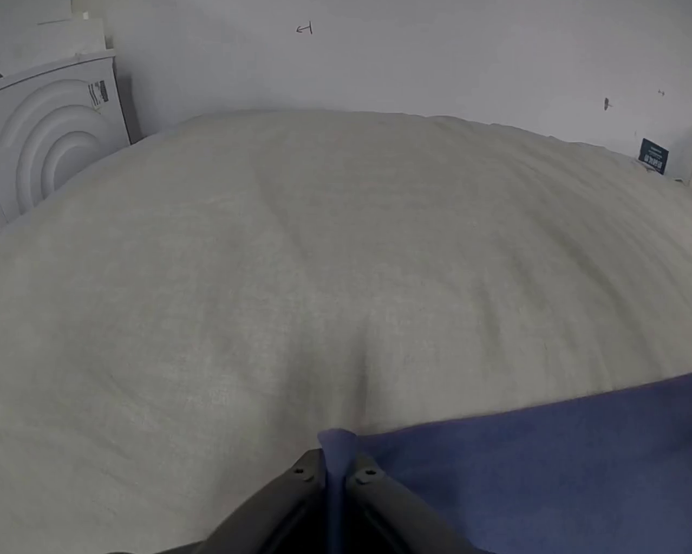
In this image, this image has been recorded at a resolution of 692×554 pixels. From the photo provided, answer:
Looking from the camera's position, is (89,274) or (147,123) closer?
(89,274)

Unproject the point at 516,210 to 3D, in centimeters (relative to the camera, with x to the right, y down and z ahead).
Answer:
(14.8, -6.2, 24.1)

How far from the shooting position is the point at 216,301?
152mm

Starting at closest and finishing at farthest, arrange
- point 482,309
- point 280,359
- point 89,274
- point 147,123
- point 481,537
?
1. point 481,537
2. point 280,359
3. point 482,309
4. point 89,274
5. point 147,123

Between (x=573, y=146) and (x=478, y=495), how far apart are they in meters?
0.927

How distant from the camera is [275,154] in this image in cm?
36.1

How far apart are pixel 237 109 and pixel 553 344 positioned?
1029mm

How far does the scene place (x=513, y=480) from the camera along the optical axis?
0.090 m

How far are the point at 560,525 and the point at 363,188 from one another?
26.4 centimetres

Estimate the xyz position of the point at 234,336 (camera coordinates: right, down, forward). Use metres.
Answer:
(-0.052, 0.027, 0.134)

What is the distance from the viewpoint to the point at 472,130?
582mm

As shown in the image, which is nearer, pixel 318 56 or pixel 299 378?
pixel 299 378

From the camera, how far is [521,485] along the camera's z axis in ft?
0.288

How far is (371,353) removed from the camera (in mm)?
126

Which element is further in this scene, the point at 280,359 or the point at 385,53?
the point at 385,53

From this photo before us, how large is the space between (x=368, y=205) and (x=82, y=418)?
0.750ft

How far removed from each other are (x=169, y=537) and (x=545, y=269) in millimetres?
243

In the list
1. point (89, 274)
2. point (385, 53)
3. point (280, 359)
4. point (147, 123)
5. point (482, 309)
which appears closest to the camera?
point (280, 359)

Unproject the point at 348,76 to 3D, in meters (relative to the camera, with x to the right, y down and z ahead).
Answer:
(0.010, -0.591, 0.789)

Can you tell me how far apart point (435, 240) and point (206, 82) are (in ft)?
3.273

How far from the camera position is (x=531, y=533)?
7.4 centimetres

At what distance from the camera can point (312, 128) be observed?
0.501 metres

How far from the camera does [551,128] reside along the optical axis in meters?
0.785
